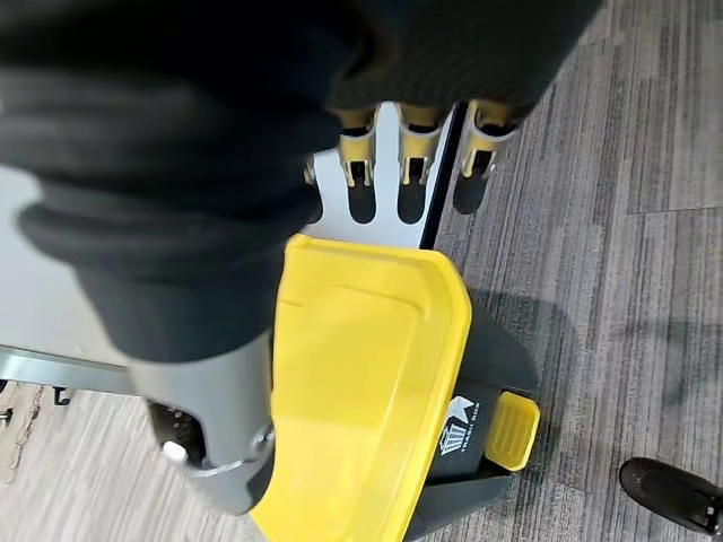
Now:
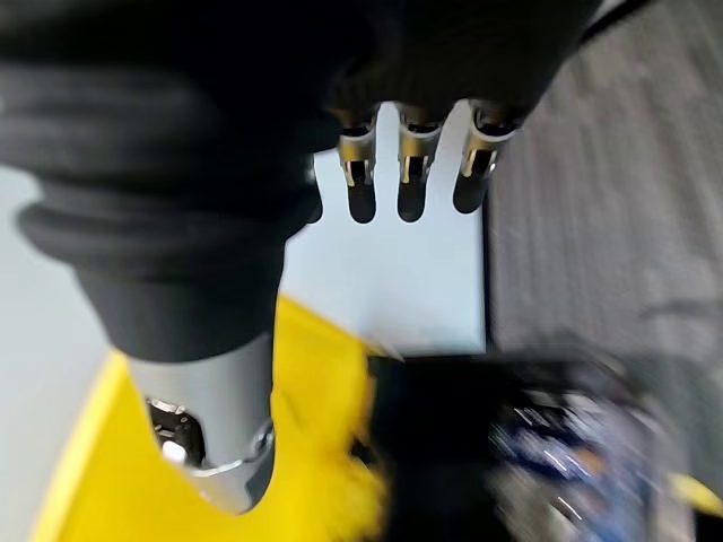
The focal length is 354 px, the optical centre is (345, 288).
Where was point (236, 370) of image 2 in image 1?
on the gripper
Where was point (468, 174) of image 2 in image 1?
on the gripper
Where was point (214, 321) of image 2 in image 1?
on the gripper
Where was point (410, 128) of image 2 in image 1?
on the gripper
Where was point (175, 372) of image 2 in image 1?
on the gripper
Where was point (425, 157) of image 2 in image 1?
on the gripper
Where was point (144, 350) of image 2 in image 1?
on the gripper
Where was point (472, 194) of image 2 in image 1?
on the gripper
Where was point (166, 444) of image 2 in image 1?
on the gripper
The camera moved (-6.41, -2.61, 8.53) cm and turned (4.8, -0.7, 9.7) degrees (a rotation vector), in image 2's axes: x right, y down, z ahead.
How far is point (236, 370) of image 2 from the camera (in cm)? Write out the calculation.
Match in image 1: it moves with the camera, so can't triangulate
Estimated depth ≈ 6.6 cm
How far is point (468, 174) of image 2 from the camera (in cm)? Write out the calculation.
Match in image 1: it moves with the camera, so can't triangulate
Estimated depth ≈ 15.3 cm
